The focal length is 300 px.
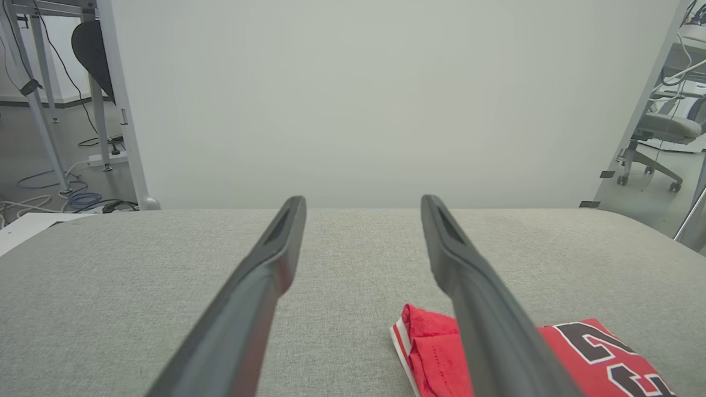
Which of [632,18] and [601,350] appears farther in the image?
[632,18]

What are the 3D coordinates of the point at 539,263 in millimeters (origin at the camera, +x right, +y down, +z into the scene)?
(255, 89, 402)

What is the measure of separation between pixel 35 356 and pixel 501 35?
84.0 centimetres

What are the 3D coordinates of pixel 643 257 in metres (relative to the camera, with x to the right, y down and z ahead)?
(0.455, 0.093, 0.447)

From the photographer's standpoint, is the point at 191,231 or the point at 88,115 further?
the point at 88,115

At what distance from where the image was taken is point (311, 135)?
677 millimetres

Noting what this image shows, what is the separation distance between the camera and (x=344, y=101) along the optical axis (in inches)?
25.41

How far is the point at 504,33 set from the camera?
1.970 ft

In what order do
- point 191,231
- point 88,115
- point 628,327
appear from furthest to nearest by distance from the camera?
point 88,115, point 191,231, point 628,327

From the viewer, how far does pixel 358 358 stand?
0.257m

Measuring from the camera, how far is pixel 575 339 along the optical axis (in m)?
0.266

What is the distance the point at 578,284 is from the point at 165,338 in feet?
1.519

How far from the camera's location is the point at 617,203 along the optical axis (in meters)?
1.775

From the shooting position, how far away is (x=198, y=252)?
363 mm

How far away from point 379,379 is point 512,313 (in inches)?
8.53

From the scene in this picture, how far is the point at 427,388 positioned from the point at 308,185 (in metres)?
0.574

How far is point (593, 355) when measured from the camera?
250 millimetres

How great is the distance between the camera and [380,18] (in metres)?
0.570

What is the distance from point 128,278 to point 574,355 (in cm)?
44.3

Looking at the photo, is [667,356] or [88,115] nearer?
[667,356]

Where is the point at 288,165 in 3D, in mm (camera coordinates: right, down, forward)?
(-156, -80, 709)

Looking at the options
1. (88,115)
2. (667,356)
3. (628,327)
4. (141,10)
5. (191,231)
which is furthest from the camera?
(88,115)

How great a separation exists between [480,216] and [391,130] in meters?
0.284
